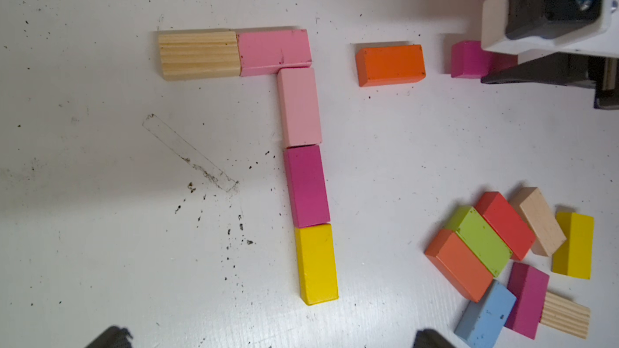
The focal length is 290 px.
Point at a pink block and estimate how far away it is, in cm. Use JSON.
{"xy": [273, 51], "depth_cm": 23.9}
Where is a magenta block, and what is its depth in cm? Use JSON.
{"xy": [529, 280], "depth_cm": 27.7}
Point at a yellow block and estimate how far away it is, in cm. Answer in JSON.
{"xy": [314, 238], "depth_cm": 23.7}
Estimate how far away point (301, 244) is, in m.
0.236
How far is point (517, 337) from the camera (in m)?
0.286
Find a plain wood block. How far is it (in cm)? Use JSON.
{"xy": [197, 54], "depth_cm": 22.6}
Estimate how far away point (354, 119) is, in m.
0.266
